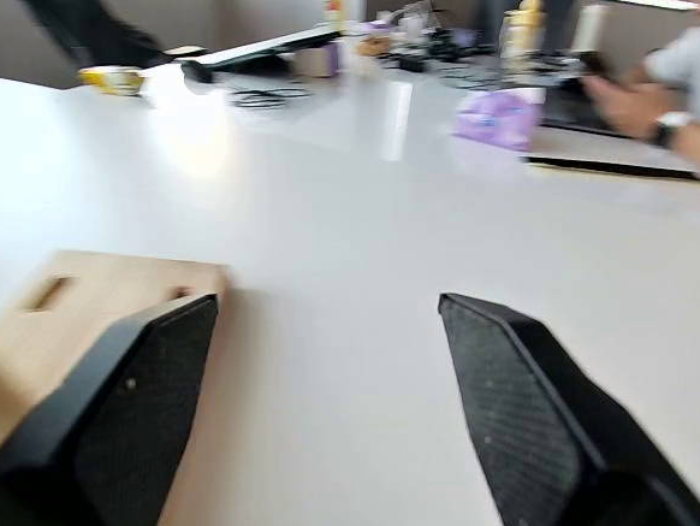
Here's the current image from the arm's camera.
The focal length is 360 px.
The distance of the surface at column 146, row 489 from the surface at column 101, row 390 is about 2 centimeters.
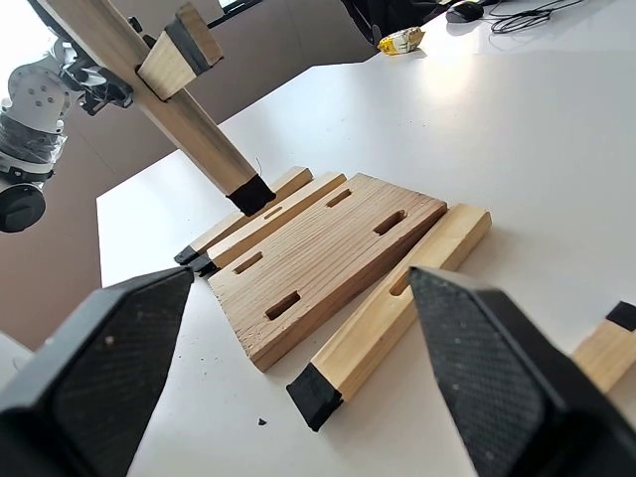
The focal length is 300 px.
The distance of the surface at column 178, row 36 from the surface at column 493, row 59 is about 57 centimeters.
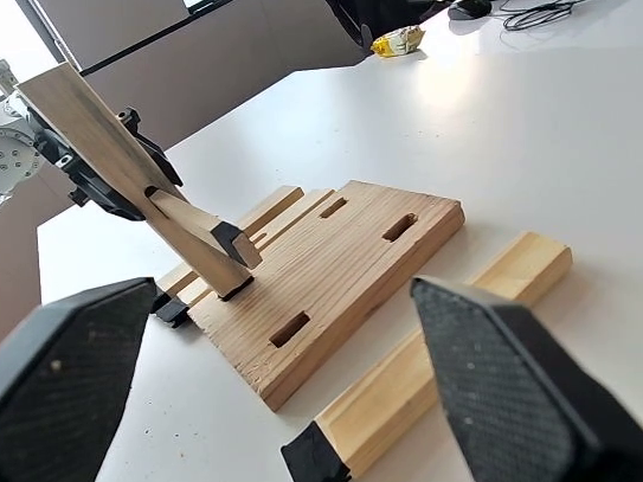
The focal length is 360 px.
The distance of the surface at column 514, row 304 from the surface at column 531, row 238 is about 22 centimeters.
